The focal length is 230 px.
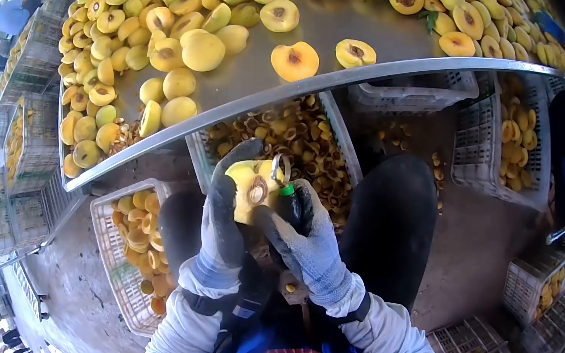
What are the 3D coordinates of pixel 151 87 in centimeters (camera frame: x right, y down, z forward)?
(-24.5, -17.9, 37.6)

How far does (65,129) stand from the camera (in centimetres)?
37.1

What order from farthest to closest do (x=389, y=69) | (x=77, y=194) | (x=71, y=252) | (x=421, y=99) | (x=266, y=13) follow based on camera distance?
1. (x=71, y=252)
2. (x=77, y=194)
3. (x=421, y=99)
4. (x=266, y=13)
5. (x=389, y=69)

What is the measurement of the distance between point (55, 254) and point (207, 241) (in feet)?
6.256

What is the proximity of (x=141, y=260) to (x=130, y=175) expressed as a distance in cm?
42.9

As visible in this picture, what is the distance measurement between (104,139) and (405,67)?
0.572 metres

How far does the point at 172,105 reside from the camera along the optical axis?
1.181 feet

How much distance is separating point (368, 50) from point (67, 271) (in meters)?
2.017

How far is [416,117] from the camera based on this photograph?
704mm

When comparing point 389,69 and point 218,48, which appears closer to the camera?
point 389,69

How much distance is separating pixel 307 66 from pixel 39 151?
1.160 metres

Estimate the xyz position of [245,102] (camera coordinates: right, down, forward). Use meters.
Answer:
(-0.052, -0.108, 0.328)

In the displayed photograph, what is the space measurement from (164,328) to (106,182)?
946 millimetres

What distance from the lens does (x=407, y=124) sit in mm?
707

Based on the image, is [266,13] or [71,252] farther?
[71,252]

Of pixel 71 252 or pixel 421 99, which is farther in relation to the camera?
pixel 71 252

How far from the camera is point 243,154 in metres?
0.249

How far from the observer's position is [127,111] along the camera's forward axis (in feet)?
1.398

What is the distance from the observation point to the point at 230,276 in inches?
9.98

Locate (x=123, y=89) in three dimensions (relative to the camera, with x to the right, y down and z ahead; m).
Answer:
(-0.368, -0.222, 0.436)

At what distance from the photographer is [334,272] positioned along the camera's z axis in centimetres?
23.1

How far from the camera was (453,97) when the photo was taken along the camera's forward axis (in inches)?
18.13

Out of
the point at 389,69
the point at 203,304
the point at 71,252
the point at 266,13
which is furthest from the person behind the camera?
the point at 71,252
